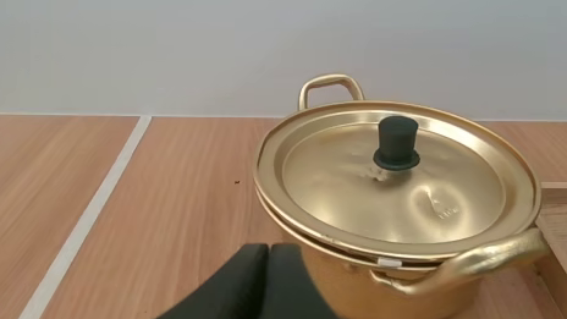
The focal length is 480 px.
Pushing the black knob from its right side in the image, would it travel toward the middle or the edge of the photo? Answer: The middle
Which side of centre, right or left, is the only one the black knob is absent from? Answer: Left
